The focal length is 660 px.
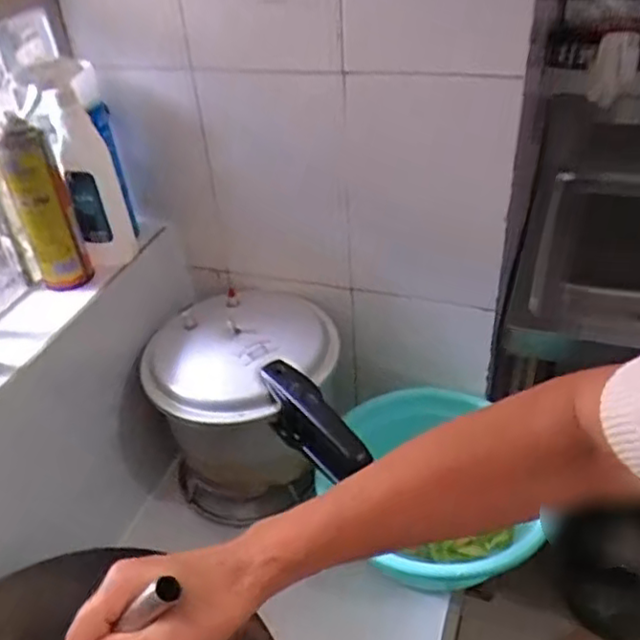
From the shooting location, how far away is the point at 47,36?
2.837ft

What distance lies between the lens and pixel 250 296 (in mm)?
957

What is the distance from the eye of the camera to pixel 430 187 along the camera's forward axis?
101.0 centimetres

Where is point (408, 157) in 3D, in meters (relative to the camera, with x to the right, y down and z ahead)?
(0.122, -0.224, 0.924)

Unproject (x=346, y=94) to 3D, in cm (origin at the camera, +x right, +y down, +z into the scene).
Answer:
(3.3, -28.6, 84.6)

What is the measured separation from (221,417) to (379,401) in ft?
0.907

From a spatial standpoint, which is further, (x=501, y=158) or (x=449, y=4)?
(x=501, y=158)

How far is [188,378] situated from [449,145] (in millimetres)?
454

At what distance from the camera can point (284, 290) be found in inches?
38.61

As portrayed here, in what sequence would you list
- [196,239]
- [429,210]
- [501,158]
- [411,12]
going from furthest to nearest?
[429,210]
[196,239]
[501,158]
[411,12]

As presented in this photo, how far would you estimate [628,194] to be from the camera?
130.8 cm

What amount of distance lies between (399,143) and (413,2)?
0.942 feet

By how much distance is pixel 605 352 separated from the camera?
0.952m

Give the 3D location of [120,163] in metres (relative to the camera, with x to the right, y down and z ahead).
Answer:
(-0.288, -0.226, 0.944)

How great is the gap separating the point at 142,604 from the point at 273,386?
0.456 m

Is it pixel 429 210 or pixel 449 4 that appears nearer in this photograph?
pixel 449 4

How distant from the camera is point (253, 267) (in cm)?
100.4

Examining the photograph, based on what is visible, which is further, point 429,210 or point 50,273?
point 429,210

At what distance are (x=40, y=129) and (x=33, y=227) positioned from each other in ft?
0.392

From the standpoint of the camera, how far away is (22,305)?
34.53 inches

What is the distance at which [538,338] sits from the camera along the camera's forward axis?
924mm

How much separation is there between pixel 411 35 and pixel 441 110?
13.8cm

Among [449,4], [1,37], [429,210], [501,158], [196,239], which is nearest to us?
[449,4]
